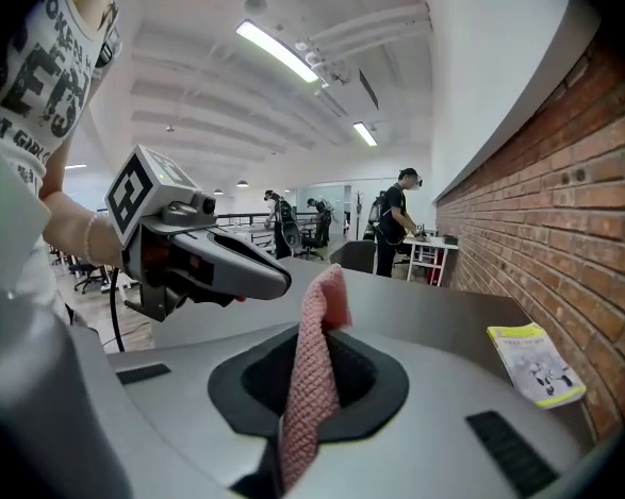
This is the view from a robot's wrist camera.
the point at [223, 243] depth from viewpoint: 0.160 m
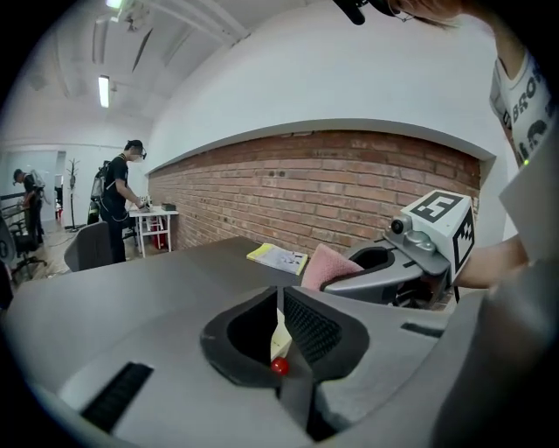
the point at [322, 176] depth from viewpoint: 0.638 m
